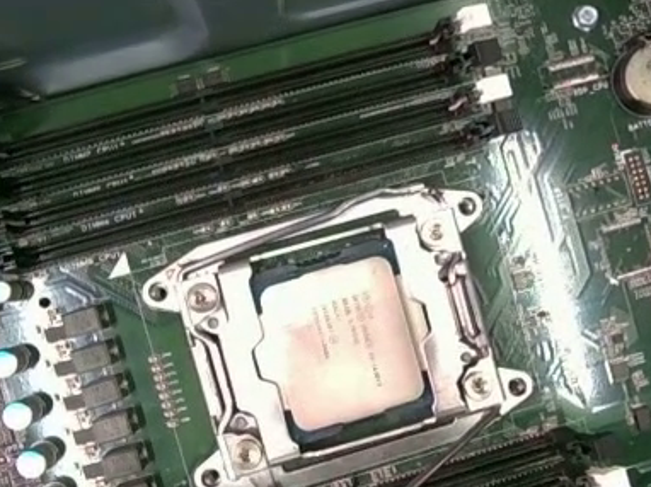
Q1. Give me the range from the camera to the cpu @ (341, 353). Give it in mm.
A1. About 190 millimeters.

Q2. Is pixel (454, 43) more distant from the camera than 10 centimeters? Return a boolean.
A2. True

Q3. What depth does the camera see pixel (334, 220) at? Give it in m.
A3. Somewhere near 0.198 meters.

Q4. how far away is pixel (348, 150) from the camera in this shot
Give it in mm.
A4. The depth is 201 millimeters.

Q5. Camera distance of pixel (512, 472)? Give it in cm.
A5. It's 19.7 centimeters away.

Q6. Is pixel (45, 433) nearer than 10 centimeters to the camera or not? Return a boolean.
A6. False

